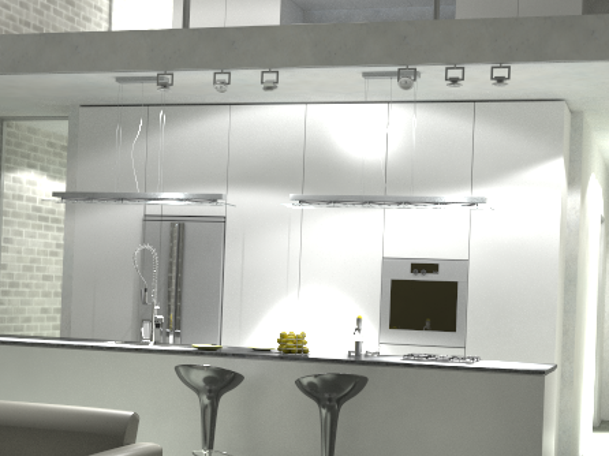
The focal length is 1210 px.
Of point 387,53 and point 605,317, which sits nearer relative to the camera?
point 387,53

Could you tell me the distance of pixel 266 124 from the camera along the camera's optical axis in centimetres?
1024

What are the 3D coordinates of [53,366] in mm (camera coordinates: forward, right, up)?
(8571, -1792, -991)

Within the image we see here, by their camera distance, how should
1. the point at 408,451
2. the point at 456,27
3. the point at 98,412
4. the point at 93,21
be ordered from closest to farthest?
the point at 98,412 < the point at 408,451 < the point at 456,27 < the point at 93,21

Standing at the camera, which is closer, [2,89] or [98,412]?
[98,412]

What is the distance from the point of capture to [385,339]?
983 cm

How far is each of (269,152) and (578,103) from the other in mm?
2534

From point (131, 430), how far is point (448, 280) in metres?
3.81

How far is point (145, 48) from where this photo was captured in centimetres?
896

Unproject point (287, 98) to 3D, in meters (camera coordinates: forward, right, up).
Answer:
(10.05, -0.14, 1.06)

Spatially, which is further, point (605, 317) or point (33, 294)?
point (605, 317)

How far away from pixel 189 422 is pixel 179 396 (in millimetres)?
190

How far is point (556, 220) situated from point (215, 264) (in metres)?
2.84

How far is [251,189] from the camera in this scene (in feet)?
33.6

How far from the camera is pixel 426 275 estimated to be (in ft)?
32.1

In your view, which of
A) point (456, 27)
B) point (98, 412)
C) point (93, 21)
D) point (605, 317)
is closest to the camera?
point (98, 412)

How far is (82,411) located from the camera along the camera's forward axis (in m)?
6.70

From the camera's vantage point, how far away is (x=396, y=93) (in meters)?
9.60

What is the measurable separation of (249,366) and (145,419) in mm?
854

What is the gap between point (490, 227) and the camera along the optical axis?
9.65 m

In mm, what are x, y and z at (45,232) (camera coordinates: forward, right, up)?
(11496, -2470, -46)

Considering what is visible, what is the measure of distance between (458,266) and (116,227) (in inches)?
119

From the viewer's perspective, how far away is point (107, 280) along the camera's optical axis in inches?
416
